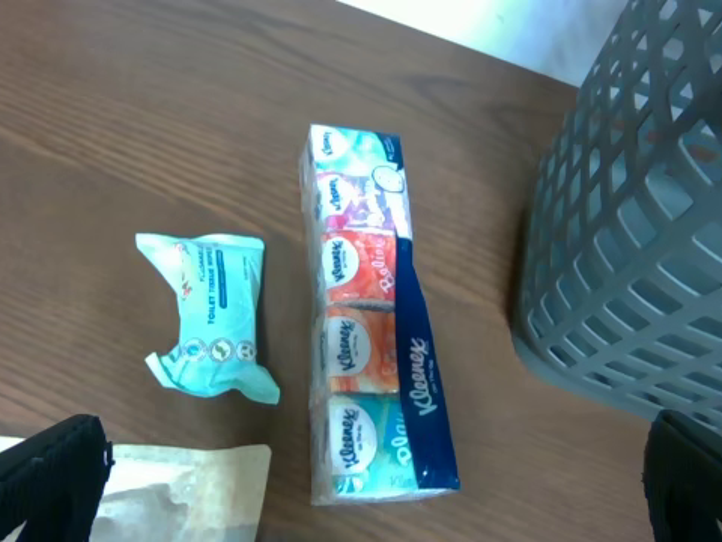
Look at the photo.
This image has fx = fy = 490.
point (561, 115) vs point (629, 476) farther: point (561, 115)
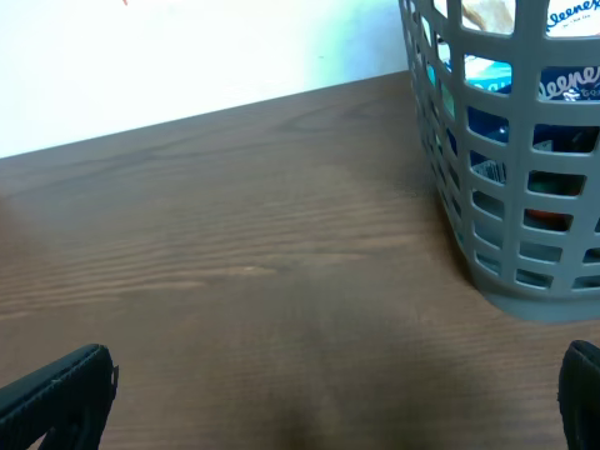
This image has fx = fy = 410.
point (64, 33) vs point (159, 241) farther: point (64, 33)
